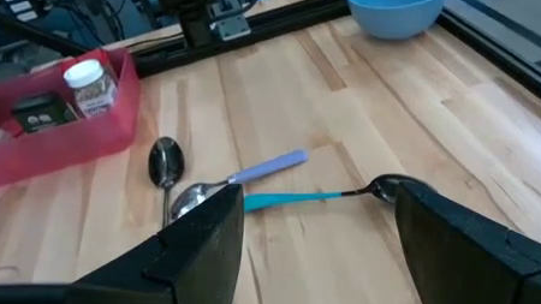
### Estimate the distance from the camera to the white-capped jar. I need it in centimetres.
The white-capped jar sits about 48.2 centimeters away.

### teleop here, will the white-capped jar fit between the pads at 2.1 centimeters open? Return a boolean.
false

